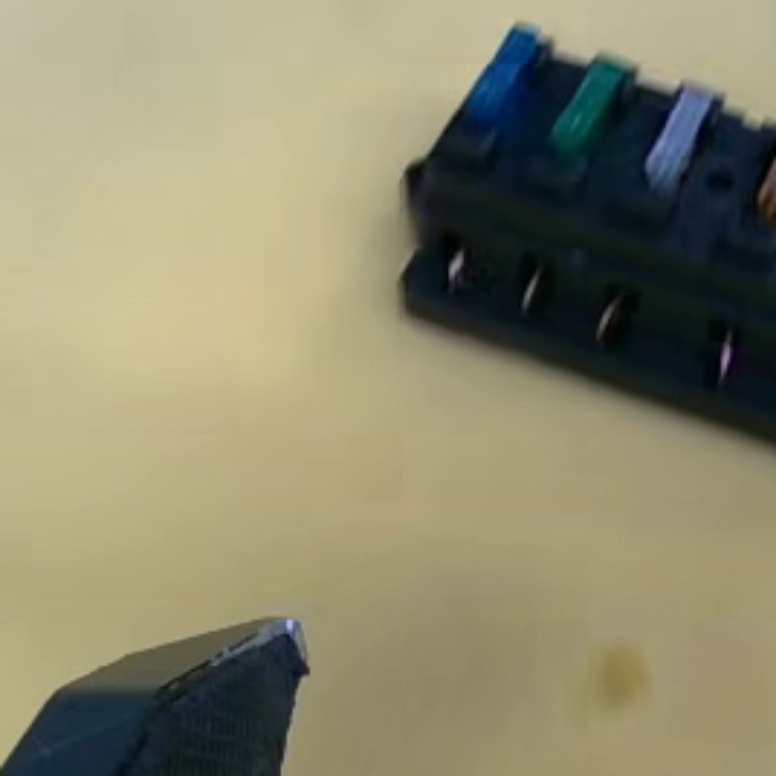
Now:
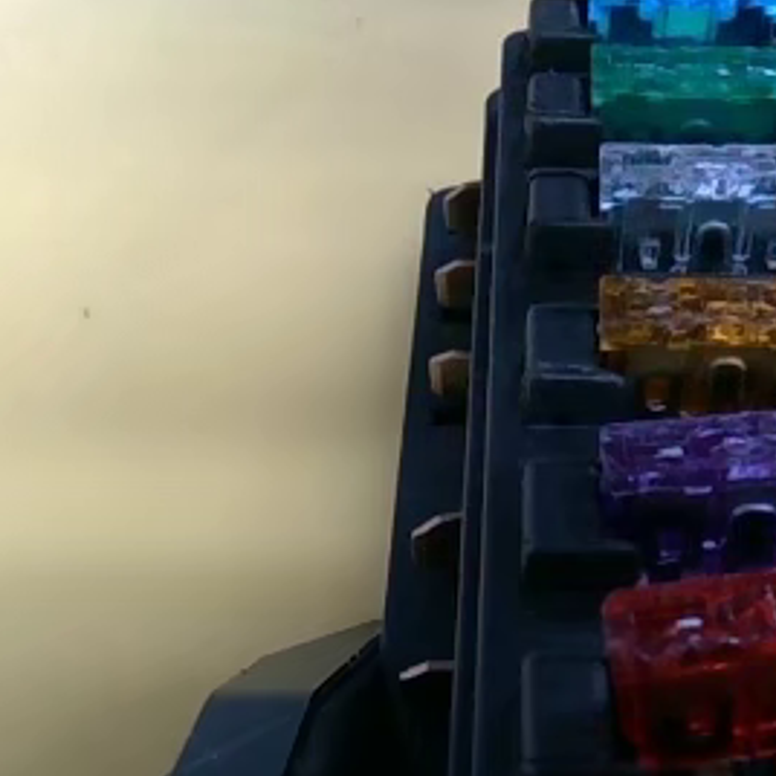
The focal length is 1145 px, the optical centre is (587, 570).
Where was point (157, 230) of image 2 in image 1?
out of view
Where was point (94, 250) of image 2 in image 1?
out of view
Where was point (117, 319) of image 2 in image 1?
[652, 0]
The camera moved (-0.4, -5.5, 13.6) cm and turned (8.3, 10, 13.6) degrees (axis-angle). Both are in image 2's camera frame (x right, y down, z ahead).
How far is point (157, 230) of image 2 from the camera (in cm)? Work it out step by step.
Same point in image 1: out of view, so can't triangulate
Depth ≈ 13.3 cm
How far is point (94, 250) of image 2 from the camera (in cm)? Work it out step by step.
Same point in image 1: out of view, so can't triangulate
Depth ≈ 13.0 cm
